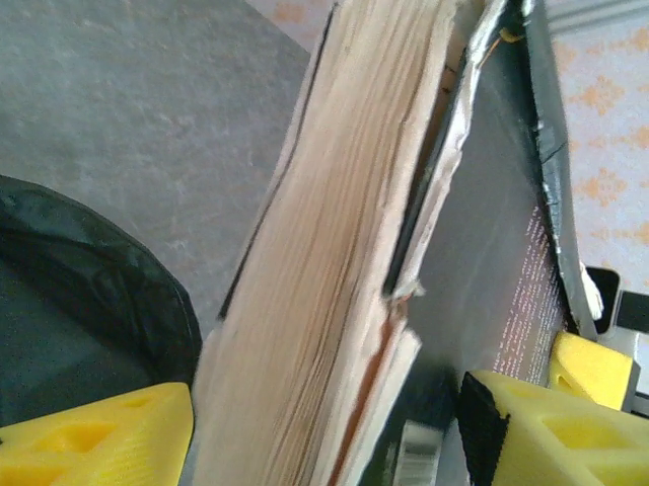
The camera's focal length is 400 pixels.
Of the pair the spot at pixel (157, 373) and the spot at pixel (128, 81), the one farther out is the spot at pixel (128, 81).
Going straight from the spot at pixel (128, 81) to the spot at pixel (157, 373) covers 30.8 cm.
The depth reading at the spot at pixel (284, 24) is 66.3 cm.
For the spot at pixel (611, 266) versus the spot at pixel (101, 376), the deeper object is the spot at pixel (611, 266).
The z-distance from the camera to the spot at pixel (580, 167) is 61.0 cm.
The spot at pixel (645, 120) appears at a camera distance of 57.1 cm.
